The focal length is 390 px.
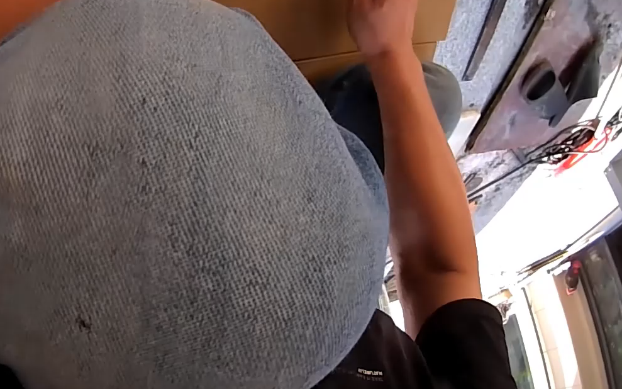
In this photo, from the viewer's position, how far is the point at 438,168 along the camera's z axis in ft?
1.26

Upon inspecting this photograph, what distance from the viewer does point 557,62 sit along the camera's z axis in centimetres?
80.3

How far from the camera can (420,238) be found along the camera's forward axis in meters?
0.39

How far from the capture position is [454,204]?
379mm

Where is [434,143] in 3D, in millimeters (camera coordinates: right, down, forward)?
(130, -50, 390)

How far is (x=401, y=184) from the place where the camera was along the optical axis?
0.40 meters

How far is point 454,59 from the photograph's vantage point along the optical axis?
624 mm

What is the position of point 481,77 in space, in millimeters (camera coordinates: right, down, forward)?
(343, -214, 688)

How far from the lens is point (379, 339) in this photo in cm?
25.8

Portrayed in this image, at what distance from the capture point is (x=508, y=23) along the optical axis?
1.879 feet

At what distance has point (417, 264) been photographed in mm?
399
